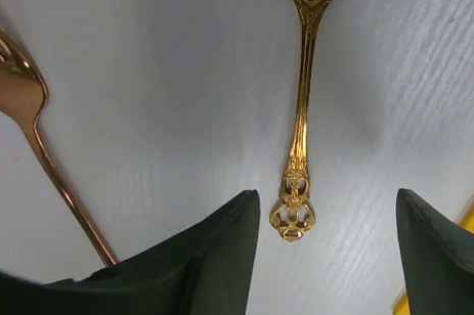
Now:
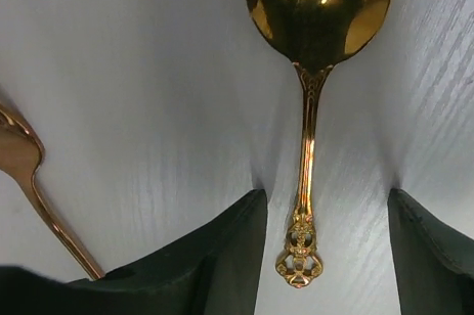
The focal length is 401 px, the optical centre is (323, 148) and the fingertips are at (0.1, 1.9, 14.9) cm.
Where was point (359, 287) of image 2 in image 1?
[351, 241]
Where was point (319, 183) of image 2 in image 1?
[314, 126]
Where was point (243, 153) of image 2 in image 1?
[239, 101]
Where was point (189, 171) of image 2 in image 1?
[189, 121]
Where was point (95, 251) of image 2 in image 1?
[96, 212]
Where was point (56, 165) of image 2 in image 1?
[60, 110]
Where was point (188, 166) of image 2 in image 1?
[188, 115]
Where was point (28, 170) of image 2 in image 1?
[31, 114]
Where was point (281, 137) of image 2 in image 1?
[279, 78]
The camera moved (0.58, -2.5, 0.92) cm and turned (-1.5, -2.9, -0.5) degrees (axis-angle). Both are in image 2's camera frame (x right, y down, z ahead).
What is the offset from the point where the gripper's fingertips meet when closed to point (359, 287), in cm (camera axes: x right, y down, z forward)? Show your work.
Match in image 1: (351, 241)
Lens distortion: small
Without the rotation = (351, 241) rotated by (1.5, 2.9, 0.5) degrees = (370, 231)
Parallax in y = 231 - 287 = -56 px
Pixels from centre = 231 - 148 = 83 px
Depth = (focal length * move down - pixels from centre * move ahead) / parallax = (401 * (-2.5) - 83 * 0.92) / (-56) = (-1002.5 - 76.36) / (-56) = -1078.86 / (-56) = 19.3 cm
Right of the camera = (x - centre x) * depth / focal length = (359 - 323) * 19.3 / 401 = 1.7 cm
Down from the camera = (y - centre y) * depth / focal length = (287 - 148) * 19.3 / 401 = 6.7 cm
Offset = (right, down, depth) - fingertips = (1.7, 6.7, 19.3) - (0.1, 1.9, 14.9) = (1.6, 4.8, 4.4) cm
Between the fingers? no
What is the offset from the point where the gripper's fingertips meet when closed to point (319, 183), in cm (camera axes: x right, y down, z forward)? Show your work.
Match in image 1: (314, 126)
Lens distortion: small
Without the rotation = (314, 126) rotated by (1.5, 2.9, 0.5) degrees = (335, 115)
Parallax in y = 115 - 183 = -68 px
Pixels from centre = 115 - 148 = -33 px
Depth = (focal length * move down - pixels from centre * move ahead) / parallax = (401 * (-2.5) - (-33) * 0.92) / (-68) = (-1002.5 - (-30.36)) / (-68) = -972.14 / (-68) = 14.3 cm
Right of the camera = (x - centre x) * depth / focal length = (319 - 323) * 14.3 / 401 = -0.1 cm
Down from the camera = (y - centre y) * depth / focal length = (183 - 148) * 14.3 / 401 = 1.2 cm
Offset = (right, down, depth) - fingertips = (-0.1, 1.2, 14.3) - (0.1, 1.9, 14.9) = (-0.2, -0.7, -0.6) cm
Between the fingers? yes
